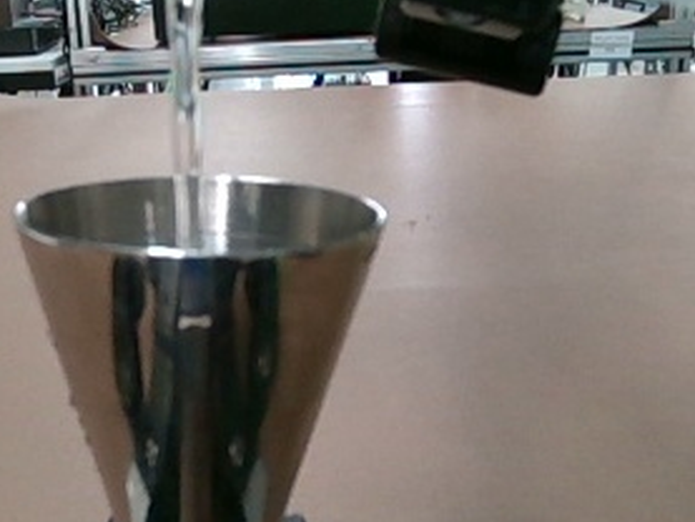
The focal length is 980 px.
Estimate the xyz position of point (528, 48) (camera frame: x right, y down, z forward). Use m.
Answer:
(0.040, -0.047, 0.219)

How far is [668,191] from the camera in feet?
2.427

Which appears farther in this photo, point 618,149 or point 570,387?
point 618,149

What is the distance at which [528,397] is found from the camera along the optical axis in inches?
16.79

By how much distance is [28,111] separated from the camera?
1155mm

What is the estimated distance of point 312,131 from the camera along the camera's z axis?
98.8 centimetres

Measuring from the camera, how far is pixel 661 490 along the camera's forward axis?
0.357 metres

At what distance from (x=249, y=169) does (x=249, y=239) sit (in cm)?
71.3

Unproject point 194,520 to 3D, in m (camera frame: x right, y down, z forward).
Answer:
(-0.018, 0.031, 0.114)

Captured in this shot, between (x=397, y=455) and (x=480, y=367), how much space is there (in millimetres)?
91

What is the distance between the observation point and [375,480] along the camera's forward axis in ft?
1.197

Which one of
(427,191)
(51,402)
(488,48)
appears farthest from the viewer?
(427,191)

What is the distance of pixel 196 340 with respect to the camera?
0.102 meters

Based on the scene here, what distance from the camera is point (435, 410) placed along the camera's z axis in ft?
1.368

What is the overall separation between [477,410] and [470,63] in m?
0.220

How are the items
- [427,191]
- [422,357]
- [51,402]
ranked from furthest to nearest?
[427,191], [422,357], [51,402]

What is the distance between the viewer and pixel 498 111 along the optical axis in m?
1.060

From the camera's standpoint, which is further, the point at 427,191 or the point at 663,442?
the point at 427,191

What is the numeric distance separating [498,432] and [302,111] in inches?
29.49

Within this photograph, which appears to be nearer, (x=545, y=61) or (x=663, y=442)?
(x=545, y=61)

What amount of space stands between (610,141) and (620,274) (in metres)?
0.367

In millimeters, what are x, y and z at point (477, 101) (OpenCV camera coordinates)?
(148, -184, 1132)

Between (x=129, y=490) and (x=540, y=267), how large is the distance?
0.492m
